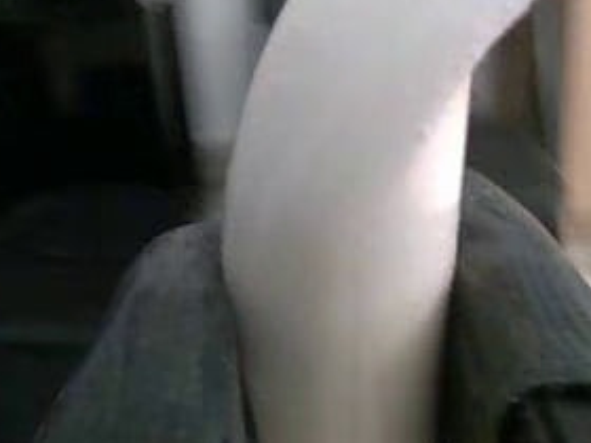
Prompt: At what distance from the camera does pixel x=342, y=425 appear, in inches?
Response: 3.1 inches

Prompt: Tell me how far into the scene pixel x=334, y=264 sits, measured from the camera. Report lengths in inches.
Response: 2.7 inches

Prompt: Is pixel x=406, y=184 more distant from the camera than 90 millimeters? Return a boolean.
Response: false

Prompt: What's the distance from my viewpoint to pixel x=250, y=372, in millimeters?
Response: 80 millimeters

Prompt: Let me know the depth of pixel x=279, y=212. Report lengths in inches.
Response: 2.8 inches

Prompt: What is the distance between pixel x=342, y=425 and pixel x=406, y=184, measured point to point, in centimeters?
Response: 2.4 centimeters

